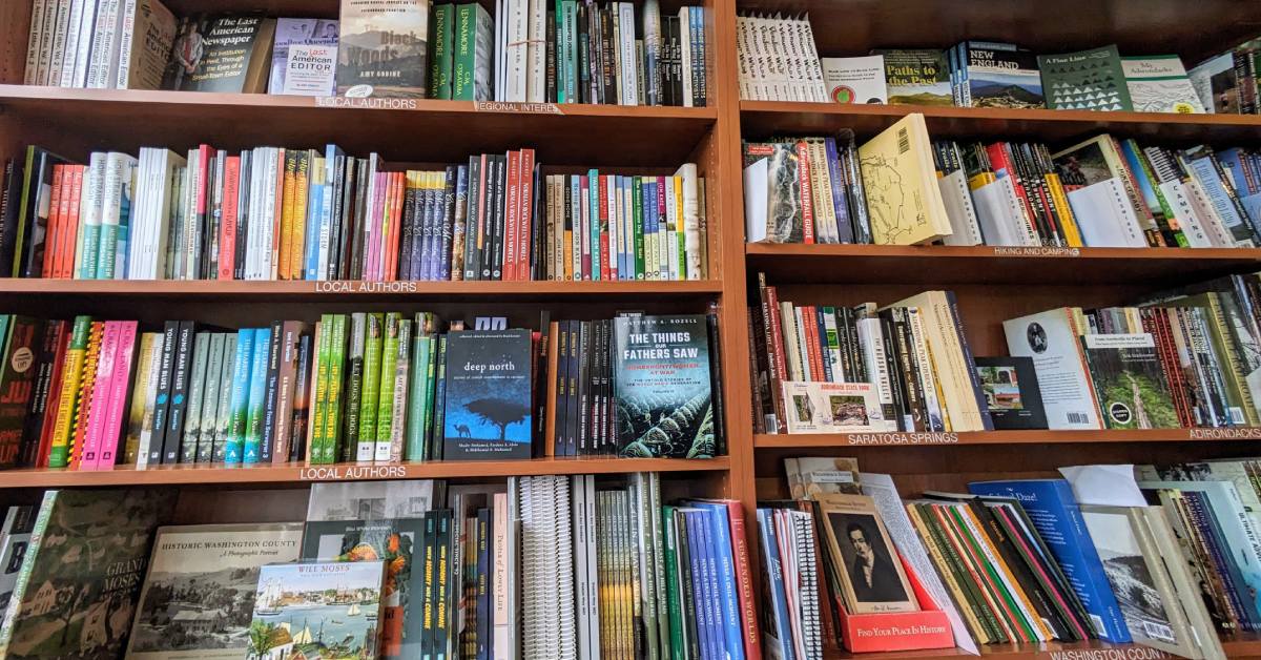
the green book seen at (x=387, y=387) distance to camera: 1.132 metres
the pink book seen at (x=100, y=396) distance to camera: 1.098 metres
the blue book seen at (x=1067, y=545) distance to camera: 1.176 metres
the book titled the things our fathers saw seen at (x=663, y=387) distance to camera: 1.145 metres
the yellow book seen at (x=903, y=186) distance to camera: 1.213 metres
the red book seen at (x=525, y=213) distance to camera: 1.172 metres
